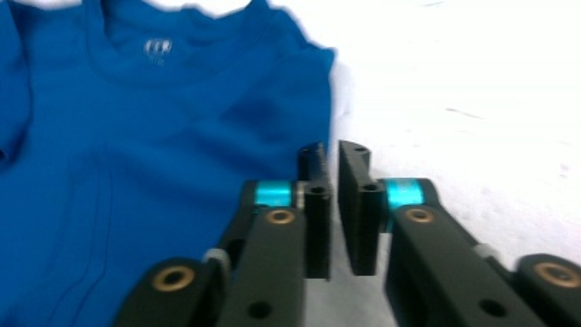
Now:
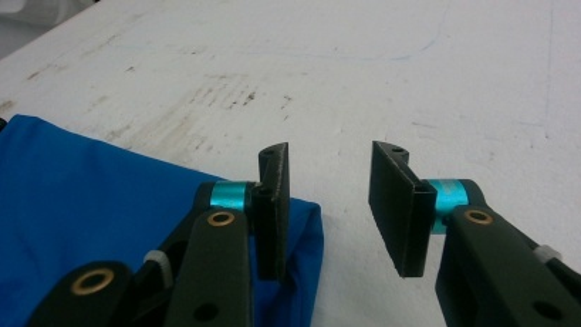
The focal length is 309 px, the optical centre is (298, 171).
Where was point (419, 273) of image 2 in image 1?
on the gripper
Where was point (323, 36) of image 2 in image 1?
out of view
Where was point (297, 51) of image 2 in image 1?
out of view
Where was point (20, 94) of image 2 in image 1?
out of view
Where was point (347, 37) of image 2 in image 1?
out of view
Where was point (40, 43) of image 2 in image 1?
out of view
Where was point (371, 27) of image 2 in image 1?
out of view
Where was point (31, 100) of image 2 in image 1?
out of view
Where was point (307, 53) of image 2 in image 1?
out of view
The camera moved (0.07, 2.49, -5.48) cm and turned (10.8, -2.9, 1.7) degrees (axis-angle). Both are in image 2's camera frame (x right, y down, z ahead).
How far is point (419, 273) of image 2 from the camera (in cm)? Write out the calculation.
Match in image 1: it moves with the camera, so can't triangulate
Depth by eye ≈ 8.8 cm
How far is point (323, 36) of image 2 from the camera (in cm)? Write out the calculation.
Match in image 1: out of view, so can't triangulate
Depth by eye ≈ 27.8 cm
